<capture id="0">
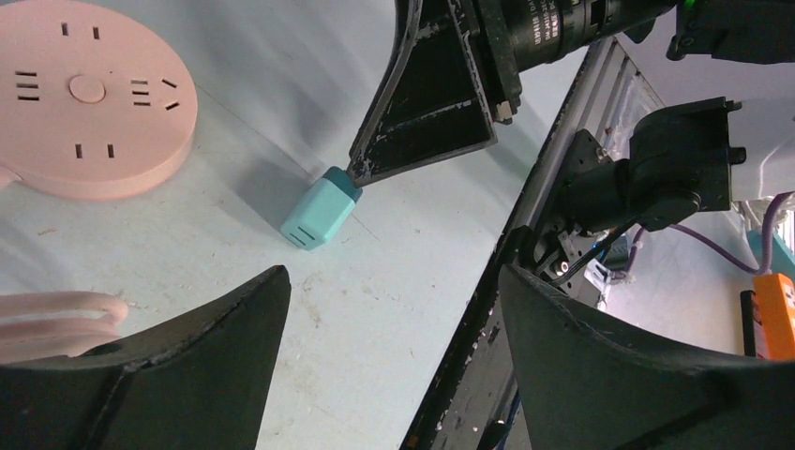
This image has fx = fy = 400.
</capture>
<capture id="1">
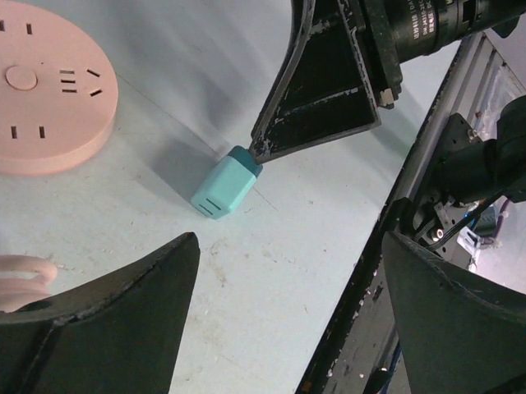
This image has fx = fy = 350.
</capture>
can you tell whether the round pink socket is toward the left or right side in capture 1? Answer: Left
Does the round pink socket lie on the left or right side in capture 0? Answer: Left
